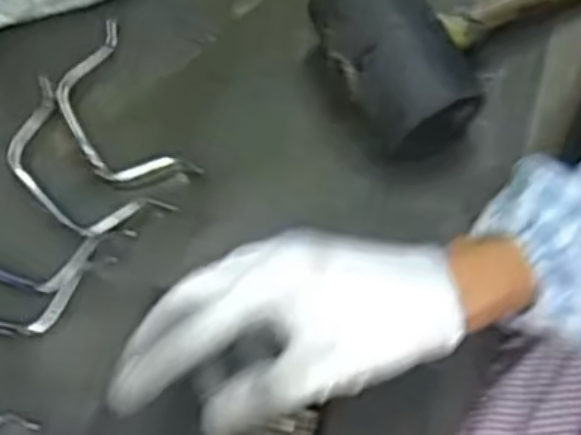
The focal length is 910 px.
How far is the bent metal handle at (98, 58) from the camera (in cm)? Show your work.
Edges: (107, 19), (194, 175)
Real size ≈ 11.2 cm
Size in the image = √((194 − 107)² + (175 − 19)²) = 179 px
Depth = focal length × real size / size in the image = 910 × 11.2 / 179 = 56.9 cm
